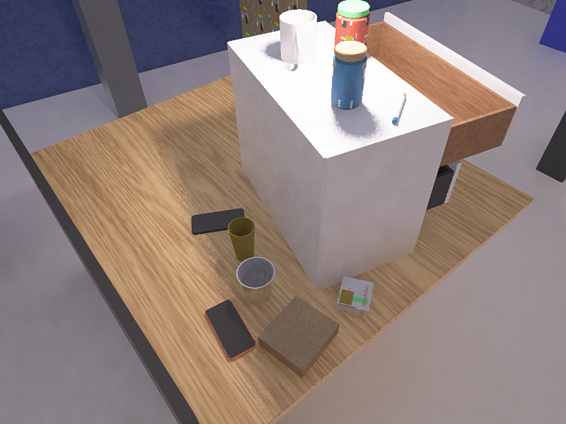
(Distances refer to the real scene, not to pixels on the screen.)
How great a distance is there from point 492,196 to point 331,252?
23.97 inches

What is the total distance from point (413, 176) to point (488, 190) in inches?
20.18

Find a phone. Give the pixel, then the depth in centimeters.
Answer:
[214, 220], 121.4 centimeters

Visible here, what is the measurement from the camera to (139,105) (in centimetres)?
276.1

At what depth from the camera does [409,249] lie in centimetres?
110.8

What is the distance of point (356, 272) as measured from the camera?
1070 millimetres

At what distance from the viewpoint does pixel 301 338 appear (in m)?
0.92

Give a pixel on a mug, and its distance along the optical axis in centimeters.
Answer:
[298,36], 92.7 centimeters

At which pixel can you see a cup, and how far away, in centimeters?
[242, 242], 105.2 centimeters

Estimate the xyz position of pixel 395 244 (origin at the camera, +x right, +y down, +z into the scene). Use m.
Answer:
(0.276, 0.079, 1.059)

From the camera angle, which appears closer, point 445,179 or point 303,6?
point 445,179

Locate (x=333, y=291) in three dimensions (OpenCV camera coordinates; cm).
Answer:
(12.4, 19.5, 105.0)

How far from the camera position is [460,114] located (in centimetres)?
106.0

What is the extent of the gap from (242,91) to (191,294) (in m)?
0.53

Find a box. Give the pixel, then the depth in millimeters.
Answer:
[298, 336], 928 millimeters

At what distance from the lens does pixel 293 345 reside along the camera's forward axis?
2.997 ft

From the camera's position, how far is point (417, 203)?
38.46 inches

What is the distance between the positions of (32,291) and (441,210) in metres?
1.68

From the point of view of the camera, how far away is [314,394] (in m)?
1.51

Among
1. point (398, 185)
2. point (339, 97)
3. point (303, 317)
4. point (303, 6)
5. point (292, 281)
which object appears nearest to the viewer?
point (339, 97)

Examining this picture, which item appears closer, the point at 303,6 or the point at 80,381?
the point at 80,381
